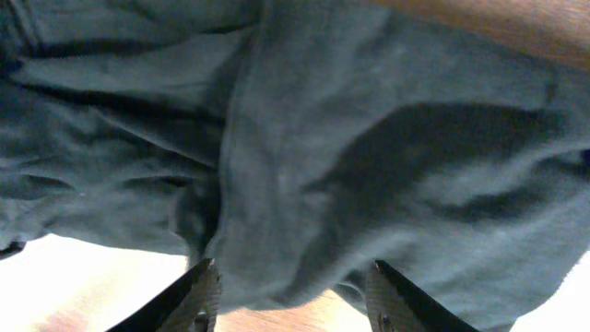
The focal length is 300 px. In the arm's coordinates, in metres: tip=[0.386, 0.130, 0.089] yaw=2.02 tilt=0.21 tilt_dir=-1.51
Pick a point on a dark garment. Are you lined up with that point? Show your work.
Dark garment: at (323, 134)
Spot straight below the gripper: (318, 187)
Offset right in the picture: about 0.001 m
Offset up in the picture: about 0.028 m
Picture right, in the arm's axes = (cos(yaw), sin(yaw)) = (cos(2.02), sin(2.02)) = (-0.434, 0.901)
Picture up, in the arm's axes = (-sin(yaw), cos(yaw)) = (-0.901, -0.434)
Move = offset right * picture right + offset up * picture up = 0.001 * (-0.434, 0.901) + 0.028 * (-0.901, -0.434) = (-0.026, -0.011) m
Goal = tip + move = (0.386, 0.130) + (-0.026, -0.011) = (0.360, 0.119) m
Length of the move = sqrt((-0.026)^2 + (-0.011)^2) = 0.028 m
Lined up (within 0.02 m)? 0.028 >= 0.02, so no
